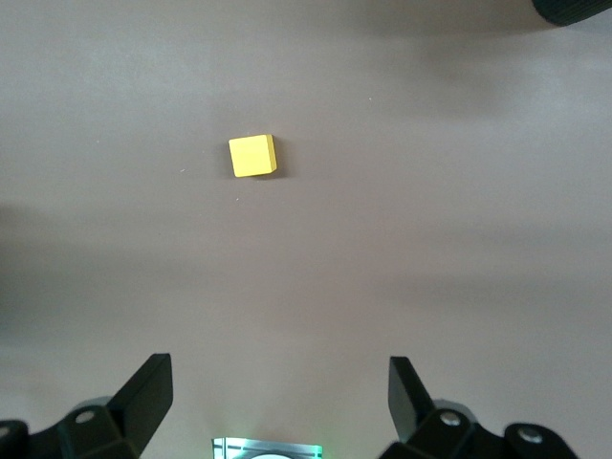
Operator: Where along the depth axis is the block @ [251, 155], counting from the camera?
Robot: roughly 475 mm
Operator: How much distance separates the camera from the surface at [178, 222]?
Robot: roughly 561 mm
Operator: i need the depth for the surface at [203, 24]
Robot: roughly 486 mm
